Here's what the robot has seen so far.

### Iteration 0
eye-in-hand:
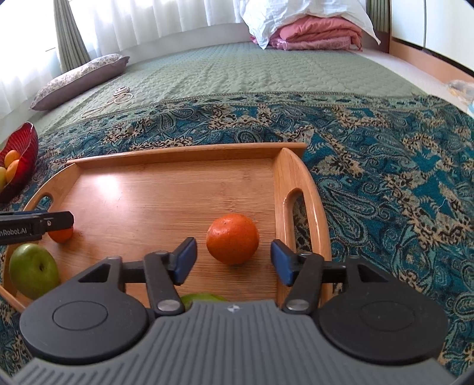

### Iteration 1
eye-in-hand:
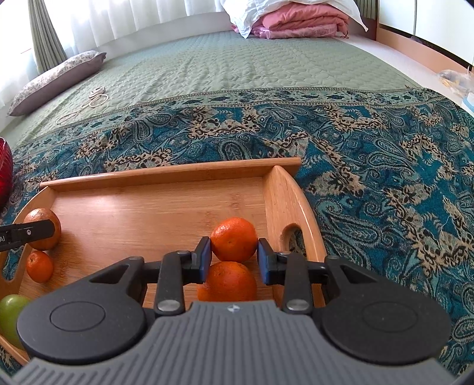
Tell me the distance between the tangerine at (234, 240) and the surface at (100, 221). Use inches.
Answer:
6.7 in.
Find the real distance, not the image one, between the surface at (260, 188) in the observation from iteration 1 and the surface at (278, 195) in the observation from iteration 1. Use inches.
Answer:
1.2 in.
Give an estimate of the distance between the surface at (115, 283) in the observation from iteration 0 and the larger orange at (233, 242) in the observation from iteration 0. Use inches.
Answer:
3.2 in.
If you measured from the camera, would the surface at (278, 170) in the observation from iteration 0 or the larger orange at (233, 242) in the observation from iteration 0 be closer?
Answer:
The larger orange at (233, 242) in the observation from iteration 0.
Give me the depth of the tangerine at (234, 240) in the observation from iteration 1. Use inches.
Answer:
5.4 in.
